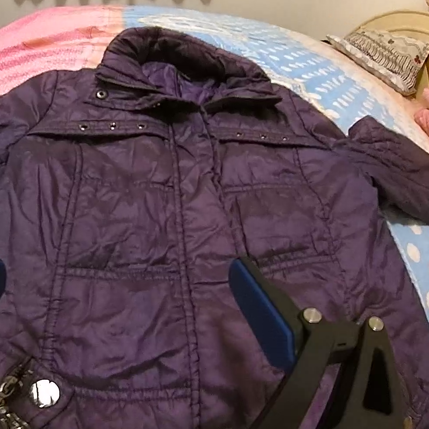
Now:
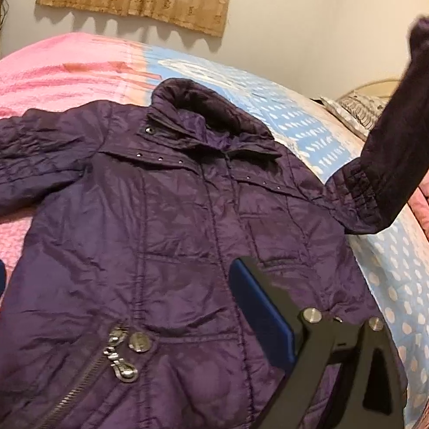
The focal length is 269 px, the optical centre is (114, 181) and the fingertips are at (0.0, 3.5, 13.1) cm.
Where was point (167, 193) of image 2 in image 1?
[115, 172]
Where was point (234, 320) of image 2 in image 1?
[190, 367]
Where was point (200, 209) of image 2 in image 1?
[161, 188]
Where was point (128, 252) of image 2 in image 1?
[41, 266]
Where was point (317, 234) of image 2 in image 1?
[342, 203]
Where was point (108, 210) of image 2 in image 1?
[19, 211]
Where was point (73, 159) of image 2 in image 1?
out of view
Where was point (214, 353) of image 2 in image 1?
[150, 417]
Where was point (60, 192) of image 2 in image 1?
out of view
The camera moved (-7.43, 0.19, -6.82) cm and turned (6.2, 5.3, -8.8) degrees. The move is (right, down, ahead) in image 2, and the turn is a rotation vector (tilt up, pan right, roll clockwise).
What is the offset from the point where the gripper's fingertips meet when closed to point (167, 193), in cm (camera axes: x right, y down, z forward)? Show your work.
Match in image 1: (115, 172)
Lens distortion: small
Without the rotation = (115, 172) rotated by (-6.2, -5.3, 8.8) degrees = (89, 199)
Disparity in x = 89 - 167 = -78 px
Pixels from centre = 89 - 114 = -25 px
Depth = (focal length * move right - pixels from centre * move ahead) / disparity = (269 * (-7.43) - (-25) * (-6.82)) / (-78) = (-1998.67 - 170.5) / (-78) = -2169.17 / (-78) = 27.8 cm
Right of the camera = (x - centre x) * depth / focal length = (167 - 114) * 27.8 / 269 = 5.5 cm
Down from the camera = (y - centre y) * depth / focal length = (193 - 181) * 27.8 / 269 = 1.2 cm
Offset = (right, down, depth) - fingertips = (5.5, 1.2, 27.8) - (0.0, 3.5, 13.1) = (5.5, -2.3, 14.7) cm
Between the fingers? no
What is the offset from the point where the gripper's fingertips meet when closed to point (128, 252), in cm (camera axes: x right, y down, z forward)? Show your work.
Match in image 1: (41, 266)
Lens distortion: small
Without the rotation = (41, 266) rotated by (-6.2, -5.3, 8.8) degrees = (-6, 287)
Disparity in x = -6 - 128 = -134 px
Pixels from centre = -6 - 114 = -120 px
Depth = (focal length * move right - pixels from centre * move ahead) / disparity = (269 * (-7.43) - (-120) * (-6.82)) / (-134) = (-1998.67 - 818.4) / (-134) = -2817.07 / (-134) = 21.0 cm
Right of the camera = (x - centre x) * depth / focal length = (128 - 114) * 21.0 / 269 = 1.1 cm
Down from the camera = (y - centre y) * depth / focal length = (252 - 181) * 21.0 / 269 = 5.5 cm
Offset = (right, down, depth) - fingertips = (1.1, 5.5, 21.0) - (0.0, 3.5, 13.1) = (1.1, 2.0, 7.9) cm
Between the fingers? no
